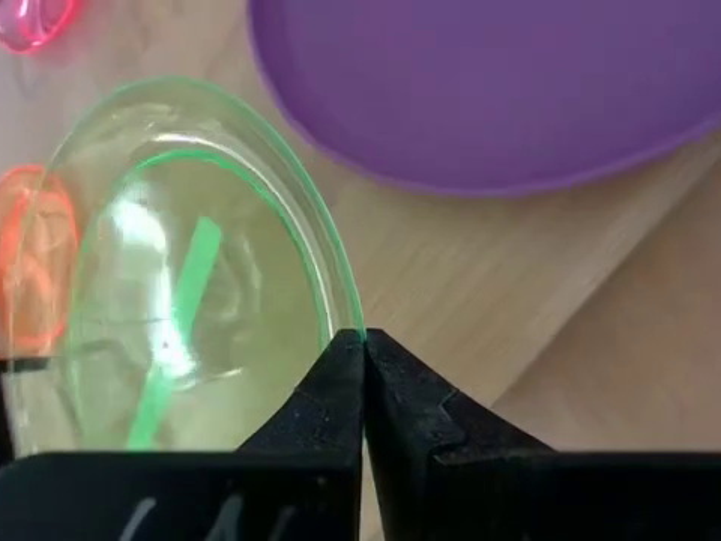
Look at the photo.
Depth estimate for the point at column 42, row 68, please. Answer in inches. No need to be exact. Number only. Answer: 15
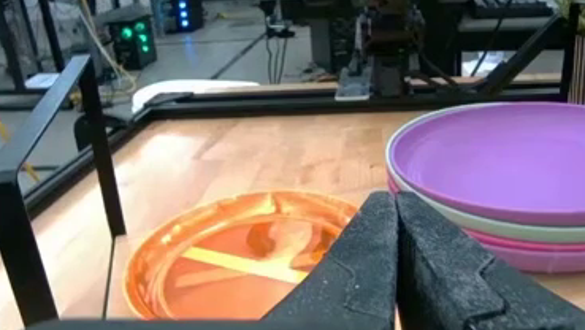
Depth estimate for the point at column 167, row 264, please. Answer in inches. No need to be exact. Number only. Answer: 13
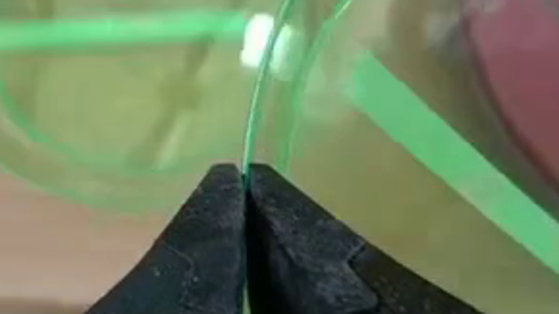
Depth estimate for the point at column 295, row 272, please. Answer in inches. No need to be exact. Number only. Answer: 3
